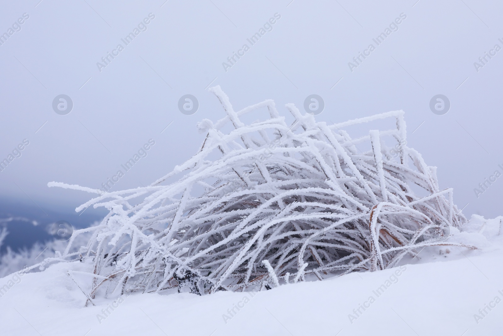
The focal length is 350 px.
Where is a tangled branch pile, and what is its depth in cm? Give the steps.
Pixel: (269, 207)
Endpoints: (46, 261), (450, 189)
Size in pixels = sqrt((450 - 46)^2 + (261 - 189)^2) = 410 px
Actual size ≈ 78.0 cm
Distance from the camera = focal length * actual size / size in pixels = 350 * 78.0 / 410 = 66.6 cm
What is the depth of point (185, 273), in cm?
56.4
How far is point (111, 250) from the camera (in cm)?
79.8
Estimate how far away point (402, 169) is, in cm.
74.3
